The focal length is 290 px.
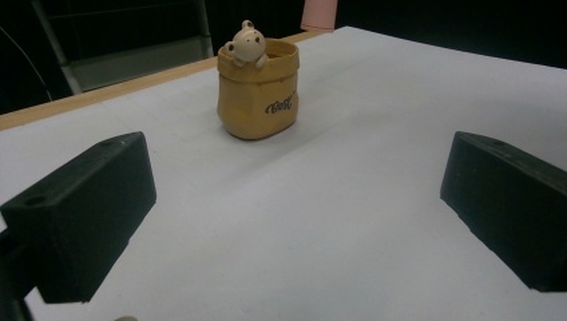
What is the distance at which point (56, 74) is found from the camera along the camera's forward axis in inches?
53.66

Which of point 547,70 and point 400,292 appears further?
point 547,70

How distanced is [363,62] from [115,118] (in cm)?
37.3

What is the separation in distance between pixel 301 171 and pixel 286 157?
0.024 meters

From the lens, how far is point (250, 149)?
0.279m

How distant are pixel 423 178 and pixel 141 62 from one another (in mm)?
1767

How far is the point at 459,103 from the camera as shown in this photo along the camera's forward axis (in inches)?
14.05

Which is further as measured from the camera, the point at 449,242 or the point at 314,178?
the point at 314,178

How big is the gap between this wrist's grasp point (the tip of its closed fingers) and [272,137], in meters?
0.191

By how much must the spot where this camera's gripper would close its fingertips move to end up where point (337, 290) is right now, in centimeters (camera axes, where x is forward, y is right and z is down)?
(5.9, 2.6, 7.9)

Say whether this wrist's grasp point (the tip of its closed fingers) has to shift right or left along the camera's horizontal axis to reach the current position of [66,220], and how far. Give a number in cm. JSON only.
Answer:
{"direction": "left", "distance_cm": 4.8}

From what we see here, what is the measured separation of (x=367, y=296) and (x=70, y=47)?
1.736 meters

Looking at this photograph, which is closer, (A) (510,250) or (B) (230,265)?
(A) (510,250)

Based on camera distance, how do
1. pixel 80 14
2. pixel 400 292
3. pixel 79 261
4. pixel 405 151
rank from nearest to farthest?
pixel 79 261
pixel 400 292
pixel 405 151
pixel 80 14

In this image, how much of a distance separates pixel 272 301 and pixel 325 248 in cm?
4.9

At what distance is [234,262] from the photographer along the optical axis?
181 millimetres

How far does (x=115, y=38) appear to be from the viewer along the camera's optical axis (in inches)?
59.30

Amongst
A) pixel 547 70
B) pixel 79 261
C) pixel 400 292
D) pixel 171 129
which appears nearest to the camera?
pixel 79 261

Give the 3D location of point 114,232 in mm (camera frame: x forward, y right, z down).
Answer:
(70, -41, 17)

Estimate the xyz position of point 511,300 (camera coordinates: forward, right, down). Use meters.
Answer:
(0.162, 0.128, 0.078)

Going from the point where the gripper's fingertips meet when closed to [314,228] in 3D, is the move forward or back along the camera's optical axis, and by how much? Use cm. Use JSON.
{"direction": "forward", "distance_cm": 9.6}

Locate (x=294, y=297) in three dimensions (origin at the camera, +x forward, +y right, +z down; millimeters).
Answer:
(163, 6, 77)

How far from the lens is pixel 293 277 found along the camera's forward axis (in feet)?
0.569

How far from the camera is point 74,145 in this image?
285 mm

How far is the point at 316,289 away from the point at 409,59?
0.449 meters

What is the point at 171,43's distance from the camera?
169.7 centimetres

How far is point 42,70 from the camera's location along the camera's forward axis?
4.350ft
